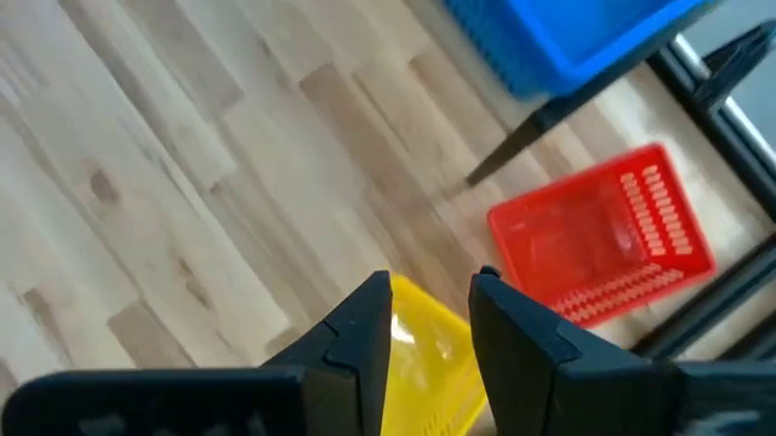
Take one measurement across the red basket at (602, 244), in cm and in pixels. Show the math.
Actual size ≈ 12.7 cm
Opposite edges: (574, 176), (627, 310)
Size in pixels = √((627 − 574)² + (310 − 176)²) = 144 px
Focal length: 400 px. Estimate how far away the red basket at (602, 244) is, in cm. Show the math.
Depth = focal length × actual size / size in pixels = 400 × 12.7 / 144 = 35.3 cm
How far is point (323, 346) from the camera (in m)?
0.064
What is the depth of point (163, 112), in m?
0.360
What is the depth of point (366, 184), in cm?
36.2
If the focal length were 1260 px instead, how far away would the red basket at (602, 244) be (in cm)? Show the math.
Depth = focal length × actual size / size in pixels = 1260 × 12.7 / 144 = 111.1 cm
